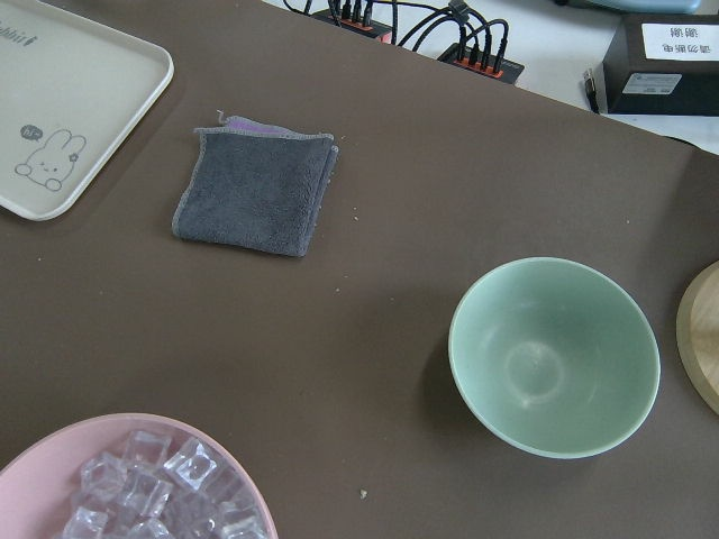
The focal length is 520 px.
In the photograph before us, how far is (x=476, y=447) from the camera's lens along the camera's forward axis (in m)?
0.379

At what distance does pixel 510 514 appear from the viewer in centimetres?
36.0

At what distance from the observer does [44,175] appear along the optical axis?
50.7 cm

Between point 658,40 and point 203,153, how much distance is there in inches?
19.06

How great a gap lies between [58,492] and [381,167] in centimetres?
35.3

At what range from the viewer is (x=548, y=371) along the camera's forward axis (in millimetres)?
384

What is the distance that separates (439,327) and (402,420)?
0.257ft

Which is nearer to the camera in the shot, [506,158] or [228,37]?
[506,158]

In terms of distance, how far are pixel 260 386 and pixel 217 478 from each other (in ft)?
0.344

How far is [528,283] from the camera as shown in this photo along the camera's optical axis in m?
0.378

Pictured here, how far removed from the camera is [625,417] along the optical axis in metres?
0.331

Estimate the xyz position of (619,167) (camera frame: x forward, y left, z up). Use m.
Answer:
(0.455, -0.227, 0.088)

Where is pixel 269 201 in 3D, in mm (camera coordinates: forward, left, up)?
(463, 82, 59)

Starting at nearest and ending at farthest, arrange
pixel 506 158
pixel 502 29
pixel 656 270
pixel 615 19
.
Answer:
pixel 656 270 < pixel 506 158 < pixel 502 29 < pixel 615 19

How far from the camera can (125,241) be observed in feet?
1.549

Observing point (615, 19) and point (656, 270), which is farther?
point (615, 19)

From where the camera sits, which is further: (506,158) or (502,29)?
(502,29)

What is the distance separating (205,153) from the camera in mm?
492

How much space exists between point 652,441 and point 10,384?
503mm

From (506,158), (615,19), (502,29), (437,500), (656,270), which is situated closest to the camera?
(437,500)

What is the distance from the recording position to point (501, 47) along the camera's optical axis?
57.8cm

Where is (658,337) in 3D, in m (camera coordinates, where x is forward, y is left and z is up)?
(0.397, -0.228, -0.053)

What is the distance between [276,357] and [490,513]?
19.5 centimetres
